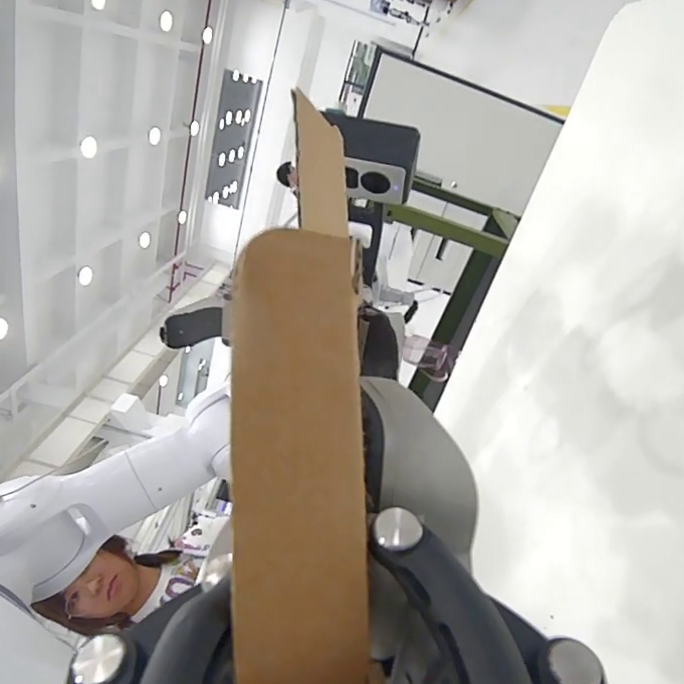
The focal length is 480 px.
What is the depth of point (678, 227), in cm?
31.0
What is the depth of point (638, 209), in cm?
35.6
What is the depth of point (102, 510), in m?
0.579
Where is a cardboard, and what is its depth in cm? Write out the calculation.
Position in the image: (301, 633)
Edge pixels: (232, 416), (359, 410)
Size in the image = sqrt((359 - 232)**2 + (416 - 410)**2) = 127 px
True size ~ 2.1 cm
Depth = focal length * true size / size in the image = 480 * 2.1 / 127 = 7.9 cm
